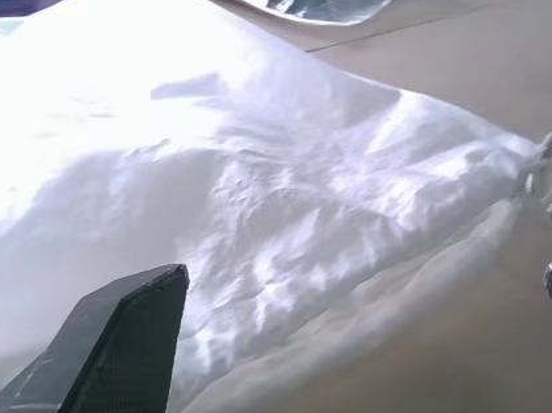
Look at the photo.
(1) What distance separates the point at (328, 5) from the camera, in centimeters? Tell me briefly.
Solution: In camera coordinates, the point at (328, 5) has a depth of 38.2 cm.
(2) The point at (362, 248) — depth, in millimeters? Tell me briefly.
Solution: Relative to the camera, the point at (362, 248) sits at a depth of 126 mm.
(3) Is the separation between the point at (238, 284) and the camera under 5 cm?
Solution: Nope.
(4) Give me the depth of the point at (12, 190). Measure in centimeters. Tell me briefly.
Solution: The camera sees the point at (12, 190) at a depth of 14.4 cm.
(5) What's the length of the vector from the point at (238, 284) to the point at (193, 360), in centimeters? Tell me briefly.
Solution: The straight-line distance between the point at (238, 284) and the point at (193, 360) is 2.1 cm.
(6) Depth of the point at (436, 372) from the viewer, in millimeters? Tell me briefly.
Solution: Looking through the camera, the point at (436, 372) is about 128 mm away.
